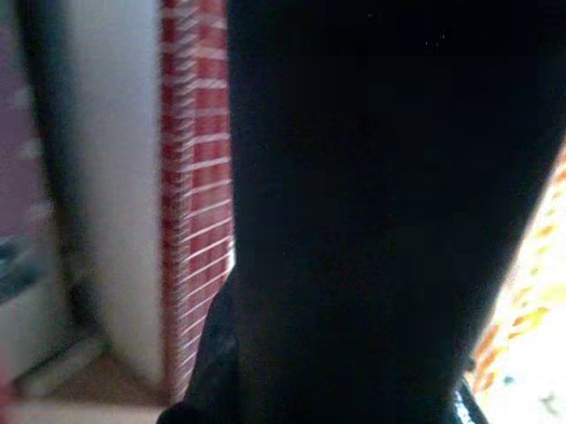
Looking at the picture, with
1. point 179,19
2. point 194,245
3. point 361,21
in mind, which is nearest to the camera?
point 361,21

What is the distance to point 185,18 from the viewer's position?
53.4 centimetres

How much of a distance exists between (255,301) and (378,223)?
0.075ft

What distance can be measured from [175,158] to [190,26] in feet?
0.699

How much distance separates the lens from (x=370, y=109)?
4.1 cm

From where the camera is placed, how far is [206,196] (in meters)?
0.705

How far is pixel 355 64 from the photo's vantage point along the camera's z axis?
0.040 metres

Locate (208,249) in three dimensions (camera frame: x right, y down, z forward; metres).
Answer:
(-0.167, 0.092, 0.770)

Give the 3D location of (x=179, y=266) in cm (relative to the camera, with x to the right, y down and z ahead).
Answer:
(-21.2, 11.8, 70.9)

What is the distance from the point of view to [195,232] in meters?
0.714

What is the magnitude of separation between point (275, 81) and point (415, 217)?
2.4 cm

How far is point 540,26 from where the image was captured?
37 mm

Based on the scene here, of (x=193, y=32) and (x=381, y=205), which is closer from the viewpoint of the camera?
(x=381, y=205)

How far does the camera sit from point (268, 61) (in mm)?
41

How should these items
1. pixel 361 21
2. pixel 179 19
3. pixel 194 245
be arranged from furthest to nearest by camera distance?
pixel 194 245 → pixel 179 19 → pixel 361 21

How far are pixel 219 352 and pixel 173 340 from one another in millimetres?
810

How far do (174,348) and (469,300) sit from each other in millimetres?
861

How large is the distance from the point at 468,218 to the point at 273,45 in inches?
1.24

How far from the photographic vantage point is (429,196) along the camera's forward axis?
44 millimetres

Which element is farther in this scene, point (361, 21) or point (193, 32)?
point (193, 32)

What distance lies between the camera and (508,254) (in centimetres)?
4.8

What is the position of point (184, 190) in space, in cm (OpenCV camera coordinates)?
(-18.5, -3.1, 64.9)
